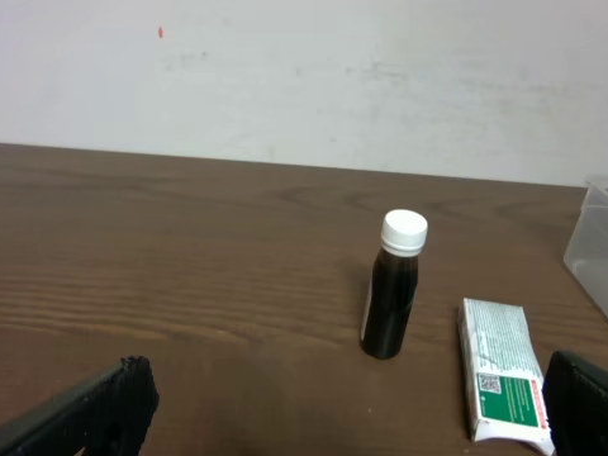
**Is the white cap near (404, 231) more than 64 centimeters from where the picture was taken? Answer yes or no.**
no

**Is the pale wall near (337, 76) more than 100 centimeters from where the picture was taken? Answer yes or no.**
no

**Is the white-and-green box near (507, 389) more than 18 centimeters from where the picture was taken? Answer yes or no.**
yes

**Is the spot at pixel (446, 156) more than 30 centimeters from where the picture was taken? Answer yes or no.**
yes

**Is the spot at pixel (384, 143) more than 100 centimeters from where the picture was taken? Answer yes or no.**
no

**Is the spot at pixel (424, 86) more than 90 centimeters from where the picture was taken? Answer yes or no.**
no

